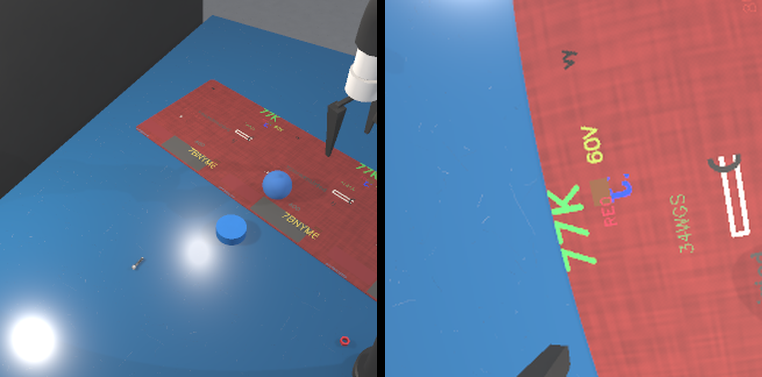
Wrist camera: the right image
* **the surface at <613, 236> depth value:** 22.7 cm.
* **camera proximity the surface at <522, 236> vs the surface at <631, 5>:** The surface at <631, 5>.
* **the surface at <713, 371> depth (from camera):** 22.2 cm.
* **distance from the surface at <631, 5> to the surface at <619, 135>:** 7.2 cm.
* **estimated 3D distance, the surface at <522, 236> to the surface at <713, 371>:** 14.4 cm.
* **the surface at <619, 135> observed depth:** 21.7 cm.
